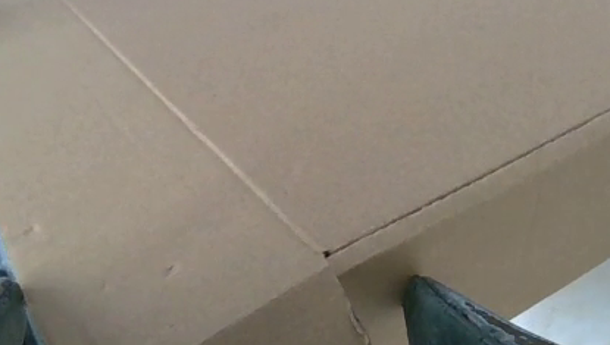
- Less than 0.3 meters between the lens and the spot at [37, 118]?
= yes
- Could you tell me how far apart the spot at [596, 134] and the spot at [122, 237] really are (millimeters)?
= 121
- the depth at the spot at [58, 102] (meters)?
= 0.197
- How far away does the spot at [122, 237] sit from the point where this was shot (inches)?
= 5.7
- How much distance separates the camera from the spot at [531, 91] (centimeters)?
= 18.3
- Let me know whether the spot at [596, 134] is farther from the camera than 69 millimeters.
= yes
